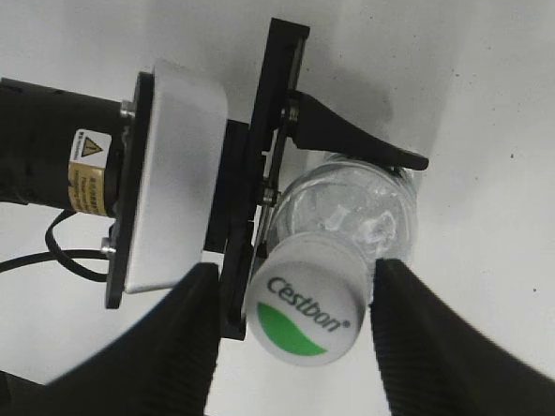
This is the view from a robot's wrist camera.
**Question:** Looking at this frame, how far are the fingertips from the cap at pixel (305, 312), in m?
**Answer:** 0.008

